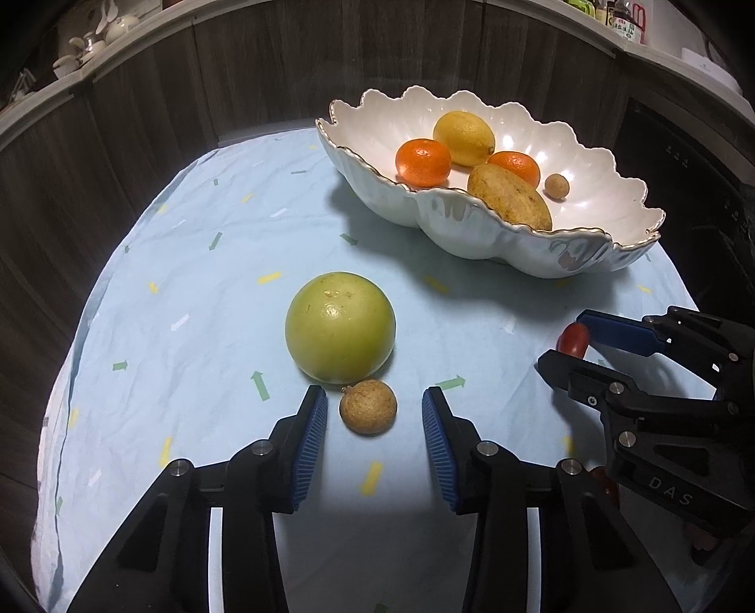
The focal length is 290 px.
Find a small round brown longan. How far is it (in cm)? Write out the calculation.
Location: (368, 405)
Endpoints: (339, 406), (397, 406)
Size in the image = 397 - 339 = 58 px
Real size: about 2.3 cm
Depth = focal length * real size / size in the image = 290 * 2.3 / 58 = 11.5 cm
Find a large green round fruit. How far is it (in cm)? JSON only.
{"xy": [339, 320], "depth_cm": 10.5}
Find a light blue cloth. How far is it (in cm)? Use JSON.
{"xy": [184, 313], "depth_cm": 14.9}
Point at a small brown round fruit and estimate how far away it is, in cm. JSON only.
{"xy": [557, 186], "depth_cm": 20.6}
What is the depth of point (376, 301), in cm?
11.3
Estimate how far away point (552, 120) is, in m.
0.467
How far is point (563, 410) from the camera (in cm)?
11.8
